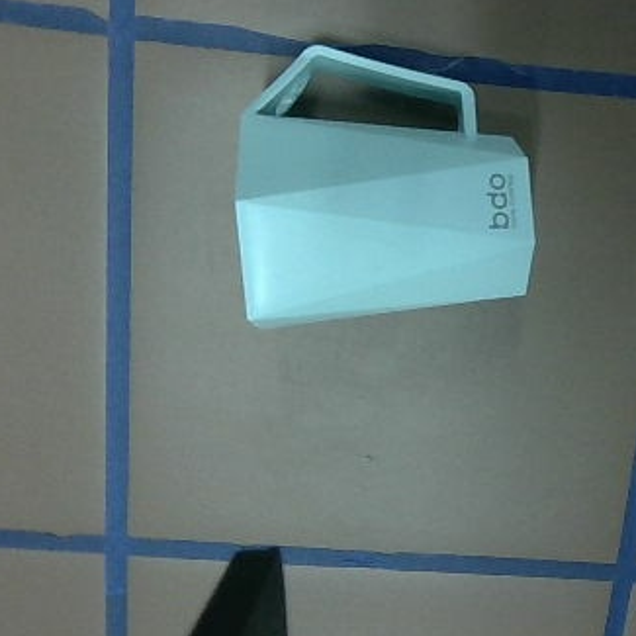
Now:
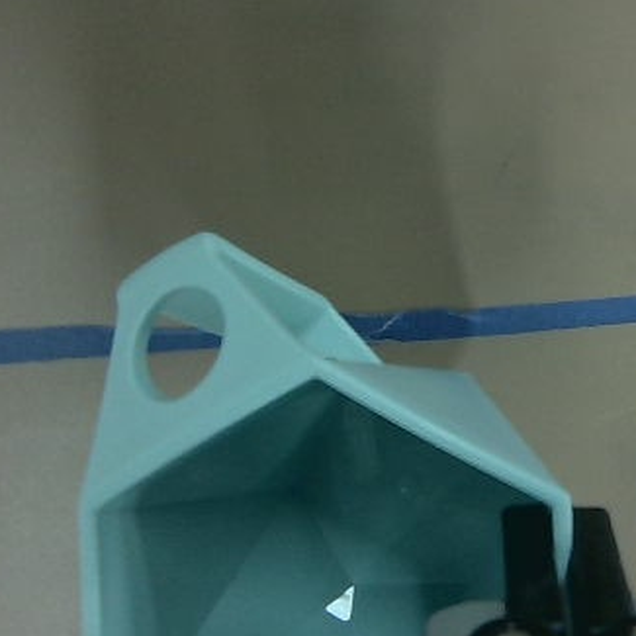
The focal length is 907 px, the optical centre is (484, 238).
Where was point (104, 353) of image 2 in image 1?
[247, 49]
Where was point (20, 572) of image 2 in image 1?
[179, 199]
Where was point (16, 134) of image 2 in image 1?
out of view
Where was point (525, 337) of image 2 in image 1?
[562, 96]
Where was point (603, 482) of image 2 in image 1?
[623, 233]
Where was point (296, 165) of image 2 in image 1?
out of view
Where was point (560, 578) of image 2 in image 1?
on the gripper
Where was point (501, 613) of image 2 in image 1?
on the gripper
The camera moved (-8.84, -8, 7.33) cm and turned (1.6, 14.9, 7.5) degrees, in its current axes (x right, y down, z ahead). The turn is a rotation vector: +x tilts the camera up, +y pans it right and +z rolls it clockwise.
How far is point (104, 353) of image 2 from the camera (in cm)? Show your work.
Match in image 1: (247, 49)
Lens distortion: small
With the camera's turn undone = (247, 49) rotated by (-1.6, -14.9, -7.5) degrees = (-52, 108)
Shift in y = 108 − 353 = -245 px
Pixels from centre = 108 − 238 = -130 px
Depth = (focal length × move down − pixels from centre × move ahead) ÷ shift = (907 × (-8) − (-130) × 7.33) ÷ (-245) = (-7256 − (-952.9)) ÷ (-245) = -6303.1 ÷ (-245) = 25.7 cm
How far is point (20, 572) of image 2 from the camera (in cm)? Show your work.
Match in image 1: (179, 199)
Lens distortion: small
With the camera's turn undone = (179, 199) rotated by (-1.6, -14.9, -7.5) degrees = (-116, 283)
Shift in y = 283 − 572 = -289 px
Pixels from centre = 283 − 238 = 45 px
Depth = (focal length × move down − pixels from centre × move ahead) ÷ shift = (907 × (-8) − 45 × 7.33) ÷ (-289) = (-7256 − 329.85) ÷ (-289) = -7585.85 ÷ (-289) = 26.2 cm
